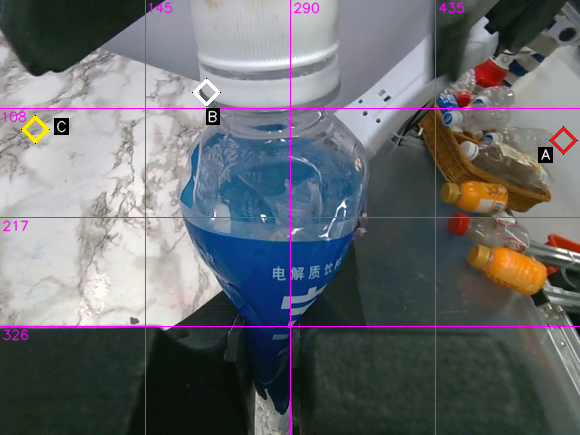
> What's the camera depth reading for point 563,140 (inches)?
85.1 inches.
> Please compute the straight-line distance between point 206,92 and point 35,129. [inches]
19.4 inches.
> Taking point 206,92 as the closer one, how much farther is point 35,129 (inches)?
14.6 inches.
